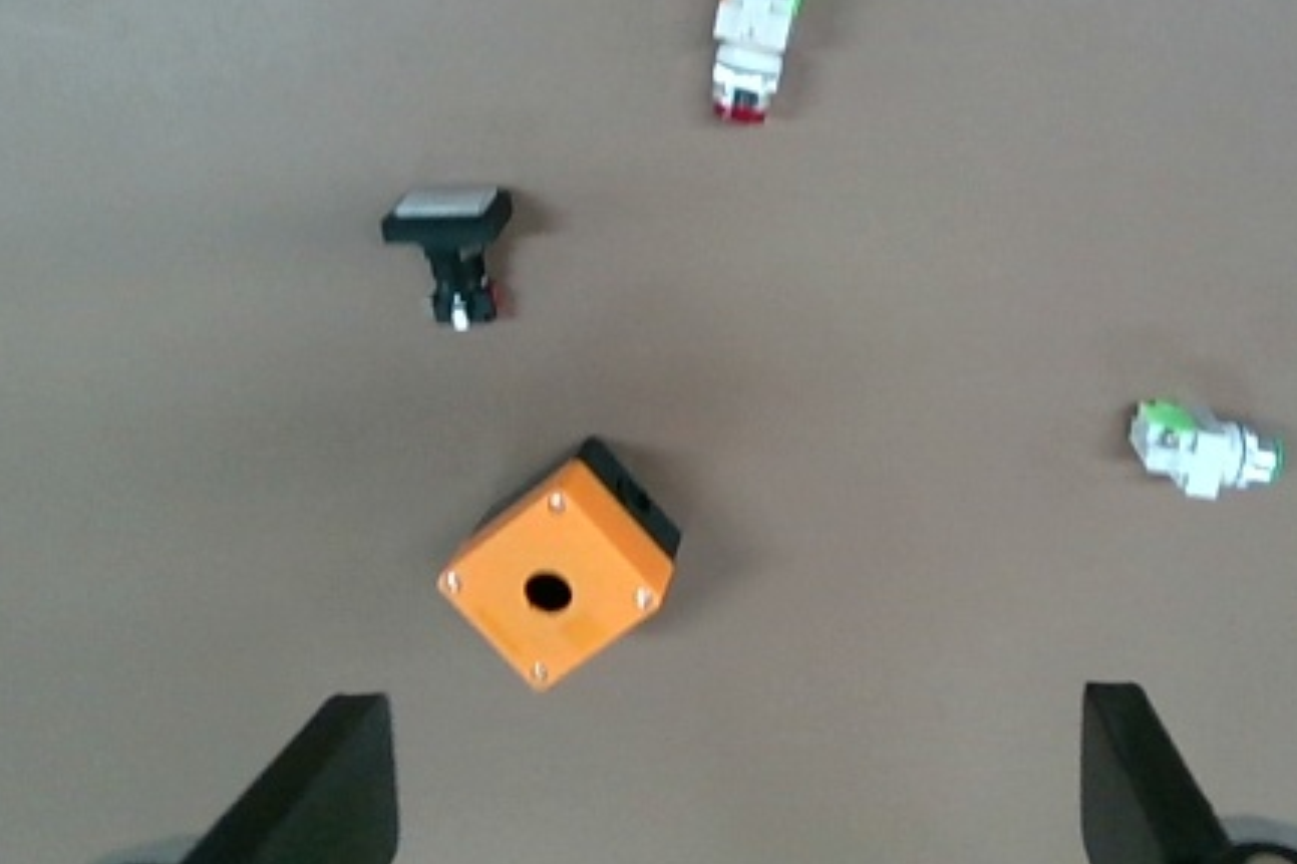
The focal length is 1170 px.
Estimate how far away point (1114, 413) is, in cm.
55.4
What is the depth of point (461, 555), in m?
0.525
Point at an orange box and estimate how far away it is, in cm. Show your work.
Pixel: (564, 564)
Edge pixels: (486, 638), (646, 496)
Apparent size = sqrt((646 - 486)^2 + (638 - 496)^2) = 214 px
Real size: about 9.6 cm
Distance = focal length * real size / apparent size = 1170 * 9.6 / 214 = 52.5 cm
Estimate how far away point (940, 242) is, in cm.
53.5
